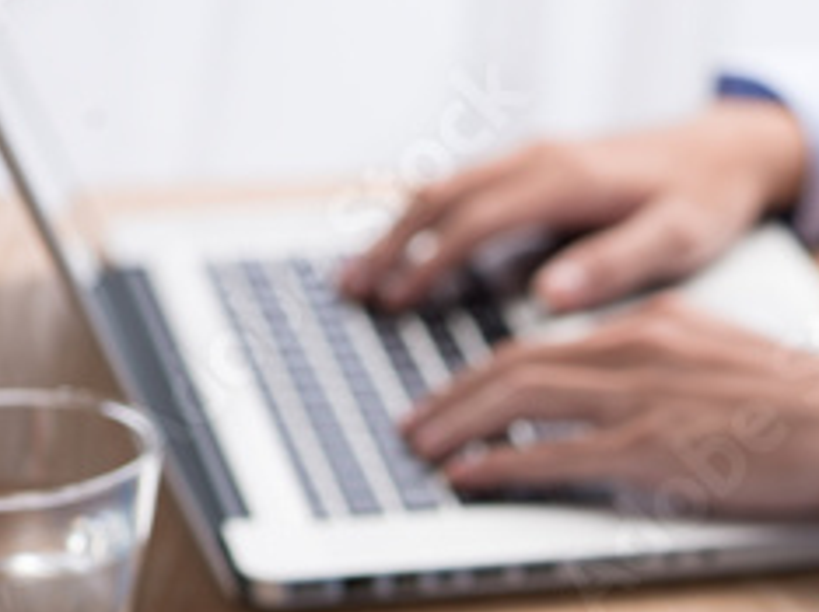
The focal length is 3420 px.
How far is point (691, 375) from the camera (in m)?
1.198
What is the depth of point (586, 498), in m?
1.181
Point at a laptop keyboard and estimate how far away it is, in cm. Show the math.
Location: (348, 379)
Edges: (250, 260), (453, 501)
Size in the image = √((453 - 250)² + (501 - 260)²) = 315 px
Real size ≈ 11.5 cm
Distance = focal length × real size / size in the image = 3420 × 11.5 / 315 = 124.9 cm
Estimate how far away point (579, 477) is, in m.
1.175
